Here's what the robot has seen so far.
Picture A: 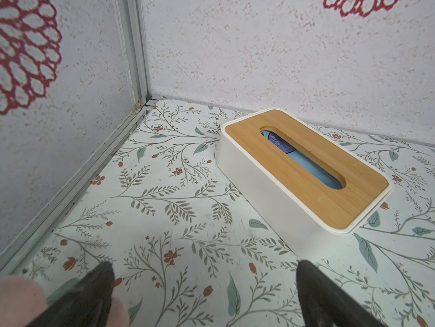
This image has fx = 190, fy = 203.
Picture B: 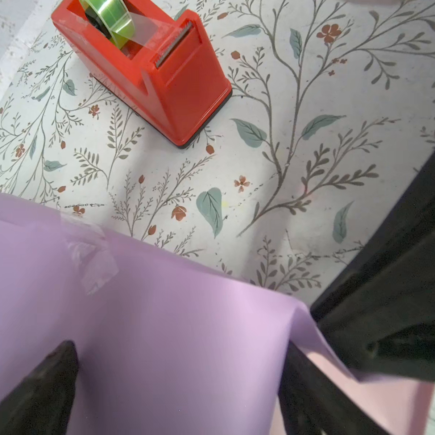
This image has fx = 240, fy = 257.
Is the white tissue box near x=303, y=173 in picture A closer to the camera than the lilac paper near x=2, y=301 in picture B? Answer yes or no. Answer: No.
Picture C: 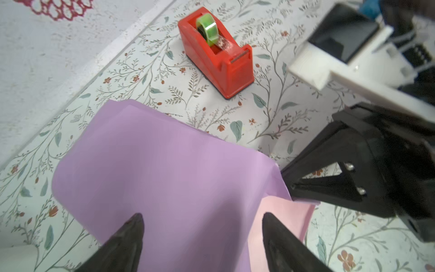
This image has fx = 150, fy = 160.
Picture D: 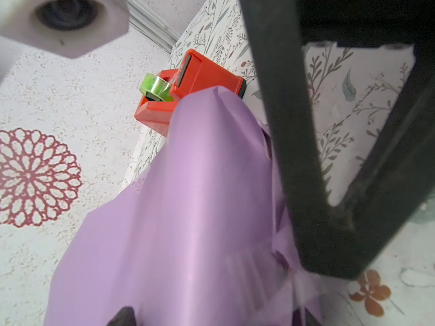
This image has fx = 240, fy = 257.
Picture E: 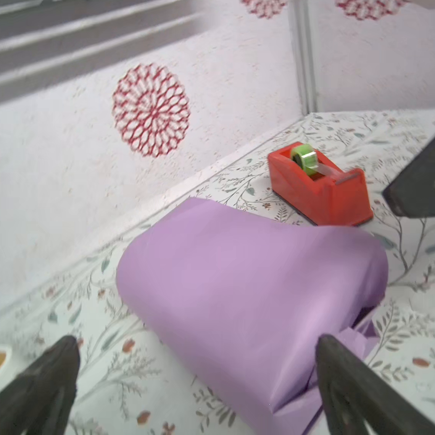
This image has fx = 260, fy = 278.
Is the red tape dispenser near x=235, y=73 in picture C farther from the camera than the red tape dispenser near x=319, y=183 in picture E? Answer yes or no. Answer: No.
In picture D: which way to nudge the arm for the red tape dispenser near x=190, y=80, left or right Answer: Left.
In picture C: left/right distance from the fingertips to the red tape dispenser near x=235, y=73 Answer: 4.0 centimetres right.
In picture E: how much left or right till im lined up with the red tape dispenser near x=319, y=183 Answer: 14.5 centimetres right.
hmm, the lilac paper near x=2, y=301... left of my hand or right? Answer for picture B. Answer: Left.
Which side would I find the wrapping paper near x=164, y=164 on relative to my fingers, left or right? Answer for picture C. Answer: Left.
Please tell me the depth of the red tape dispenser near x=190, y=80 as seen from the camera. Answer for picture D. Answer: ~21.9 centimetres.
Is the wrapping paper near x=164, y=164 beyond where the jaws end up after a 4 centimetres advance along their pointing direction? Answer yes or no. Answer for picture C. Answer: Yes.
